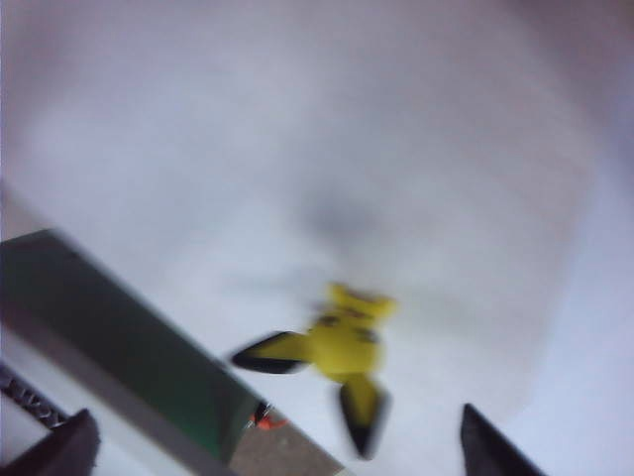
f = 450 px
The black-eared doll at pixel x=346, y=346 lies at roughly 0.18 m from the camera.
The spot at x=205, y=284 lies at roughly 0.25 m from the camera.
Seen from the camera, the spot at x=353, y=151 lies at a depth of 0.20 m.
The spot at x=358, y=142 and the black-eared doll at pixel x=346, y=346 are 0.09 m apart.
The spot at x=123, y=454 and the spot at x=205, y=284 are 0.17 m apart.
